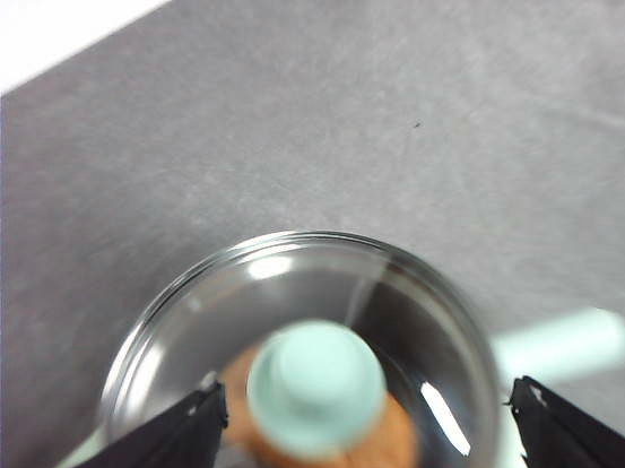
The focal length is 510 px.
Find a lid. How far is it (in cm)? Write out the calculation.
Pixel: (396, 443)
Endpoints: (105, 385), (496, 388)
Span in pixels = sqrt((496 - 105)^2 + (388 - 385)^2) = 391 px
Actual span ≈ 15.9 cm
Distance from the camera = focal length * actual span / span in pixels = 510 * 15.9 / 391 = 20.7 cm
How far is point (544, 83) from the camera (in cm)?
52.6
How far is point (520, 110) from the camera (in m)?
0.504
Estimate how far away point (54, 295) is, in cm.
36.3
